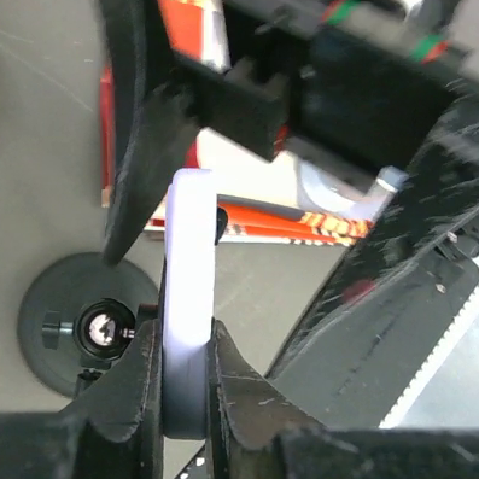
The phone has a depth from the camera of 0.122m.
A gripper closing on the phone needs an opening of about 0.013m.
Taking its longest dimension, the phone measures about 0.071m.
